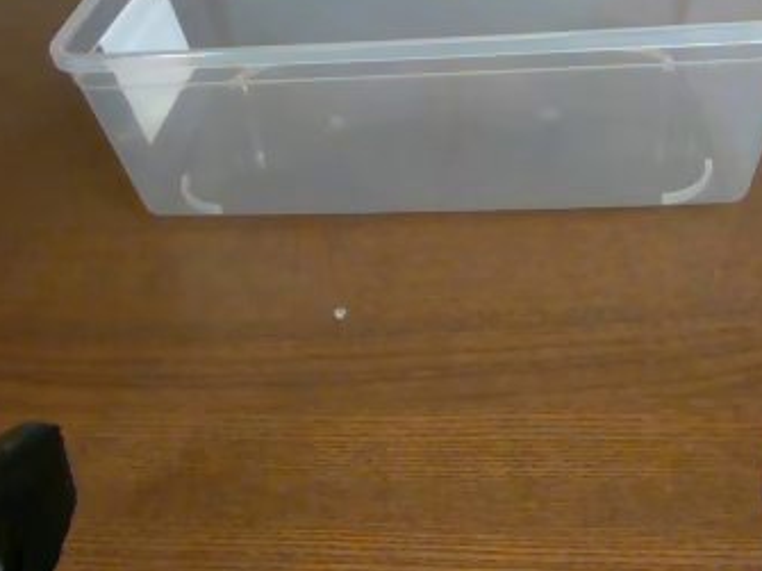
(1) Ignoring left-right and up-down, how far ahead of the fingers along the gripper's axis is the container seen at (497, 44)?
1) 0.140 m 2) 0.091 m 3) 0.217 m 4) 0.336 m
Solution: 3
